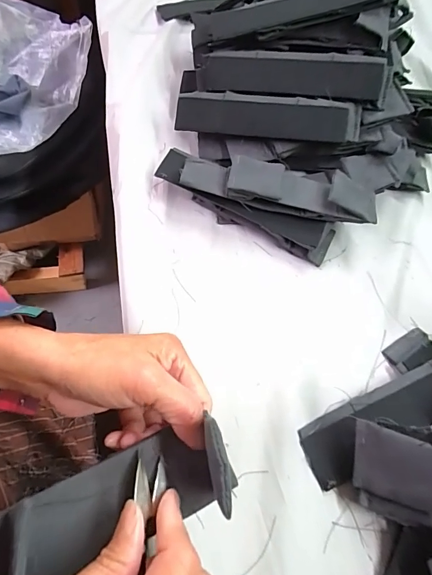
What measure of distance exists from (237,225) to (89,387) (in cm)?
25.0

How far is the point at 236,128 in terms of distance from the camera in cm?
42.4

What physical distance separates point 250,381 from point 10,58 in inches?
36.77

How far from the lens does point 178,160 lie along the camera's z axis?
1.340 ft

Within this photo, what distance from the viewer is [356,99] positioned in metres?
0.415

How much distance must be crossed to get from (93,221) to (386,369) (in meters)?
0.812

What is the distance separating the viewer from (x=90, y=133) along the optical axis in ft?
2.784

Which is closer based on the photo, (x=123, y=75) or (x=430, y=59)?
(x=123, y=75)

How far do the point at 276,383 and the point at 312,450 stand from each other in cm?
5.6

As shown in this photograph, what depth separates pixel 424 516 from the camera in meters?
0.294

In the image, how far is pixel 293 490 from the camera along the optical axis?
0.313m

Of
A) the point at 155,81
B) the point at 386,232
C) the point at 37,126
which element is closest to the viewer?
the point at 386,232

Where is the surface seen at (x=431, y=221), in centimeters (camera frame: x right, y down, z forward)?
(24.2, -7.8, 46.3)

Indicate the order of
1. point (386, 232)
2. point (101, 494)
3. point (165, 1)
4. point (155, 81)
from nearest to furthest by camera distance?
1. point (101, 494)
2. point (386, 232)
3. point (155, 81)
4. point (165, 1)

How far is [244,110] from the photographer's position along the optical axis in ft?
1.374

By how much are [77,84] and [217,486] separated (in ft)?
2.823

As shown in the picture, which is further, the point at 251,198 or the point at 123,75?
the point at 123,75

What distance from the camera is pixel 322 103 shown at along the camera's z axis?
415 mm

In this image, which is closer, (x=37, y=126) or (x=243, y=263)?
(x=243, y=263)

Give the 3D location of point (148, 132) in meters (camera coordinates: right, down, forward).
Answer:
(-0.086, -0.197, 0.464)

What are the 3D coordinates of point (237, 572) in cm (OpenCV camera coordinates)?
(1.3, 19.2, 28.8)

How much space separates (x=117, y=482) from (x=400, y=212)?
40.5 centimetres

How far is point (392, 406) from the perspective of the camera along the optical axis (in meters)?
0.344
